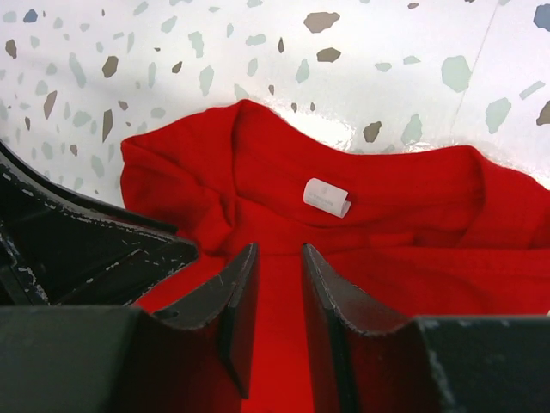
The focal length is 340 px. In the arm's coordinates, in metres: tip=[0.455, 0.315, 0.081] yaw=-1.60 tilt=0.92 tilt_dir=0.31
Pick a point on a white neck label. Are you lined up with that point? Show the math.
White neck label: pixel (321, 195)
Spot straight below the gripper: (315, 240)
Error right in the picture ≈ 0.006 m
Error up in the picture ≈ 0.026 m
Picture right, in the arm's axes = (cos(yaw), sin(yaw)) = (cos(-1.60), sin(-1.60)) = (-0.029, -1.000)
Picture up, in the arm's axes = (-sin(yaw), cos(yaw)) = (1.000, -0.029)
Move = error right · picture right + error up · picture up = 0.006 · (-0.029, -1.000) + 0.026 · (1.000, -0.029) = (0.026, -0.007) m
Goal = tip + move = (0.455, 0.315) + (0.026, -0.007) = (0.481, 0.308) m
Length of the move = √(0.026² + (-0.007)²) = 0.027 m
Lined up (within 0.02 m)? 0.027 ≥ 0.02, so no
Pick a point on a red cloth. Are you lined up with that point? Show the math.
Red cloth: pixel (443, 232)
Spot straight below the gripper: (315, 240)
Error right in the picture ≈ 0.069 m
Error up in the picture ≈ 0.007 m
Picture right, in the arm's axes = (cos(yaw), sin(yaw)) = (cos(-1.60), sin(-1.60)) = (-0.029, -1.000)
Picture up, in the arm's axes = (-sin(yaw), cos(yaw)) = (1.000, -0.029)
Move = error right · picture right + error up · picture up = 0.069 · (-0.029, -1.000) + 0.007 · (1.000, -0.029) = (0.005, -0.069) m
Goal = tip + move = (0.455, 0.315) + (0.005, -0.069) = (0.460, 0.246) m
Length of the move = √(0.005² + (-0.069)²) = 0.069 m
Lined up (within 0.02 m)? 0.069 ≥ 0.02, so no
